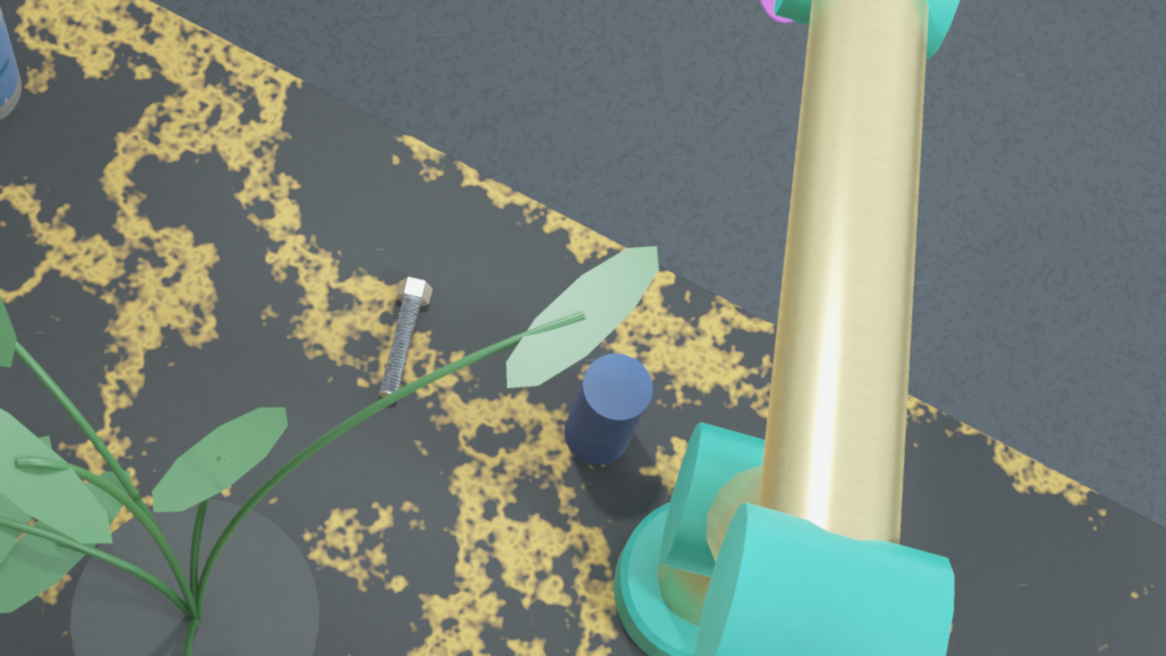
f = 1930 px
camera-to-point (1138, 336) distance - 221 centimetres
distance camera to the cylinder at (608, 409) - 113 centimetres
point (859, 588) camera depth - 75 centimetres
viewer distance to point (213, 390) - 119 centimetres
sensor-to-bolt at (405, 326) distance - 121 centimetres
